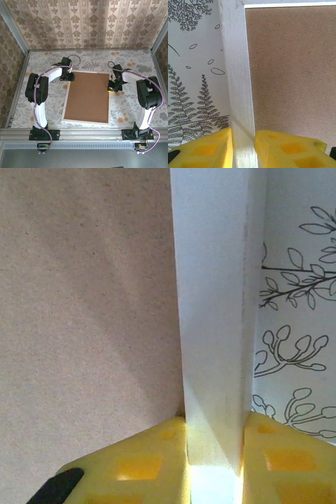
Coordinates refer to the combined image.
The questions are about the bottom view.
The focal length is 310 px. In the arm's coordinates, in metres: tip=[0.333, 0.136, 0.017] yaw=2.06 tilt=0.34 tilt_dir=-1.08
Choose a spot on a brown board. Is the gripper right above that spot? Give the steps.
Brown board: at (63, 280)
Where the gripper would land: (212, 431)
Gap right in the image ≈ -0.051 m
Gap up in the image ≈ 0.041 m
Image right, in the arm's axes = (cos(yaw), sin(yaw)) = (cos(2.06), sin(2.06)) = (-0.470, 0.883)
Image up, in the arm's axes = (-sin(yaw), cos(yaw)) = (-0.883, -0.470)
Move = gap right * image right + gap up * image up = -0.051 * (-0.470, 0.883) + 0.041 * (-0.883, -0.470) = (-0.012, -0.064) m
Goal = tip + move = (0.333, 0.136) + (-0.012, -0.064) = (0.321, 0.072) m
Length of the move = sqrt((-0.012)^2 + (-0.064)^2) = 0.065 m
Lined up (within 0.02 m)? 0.065 >= 0.02, so no
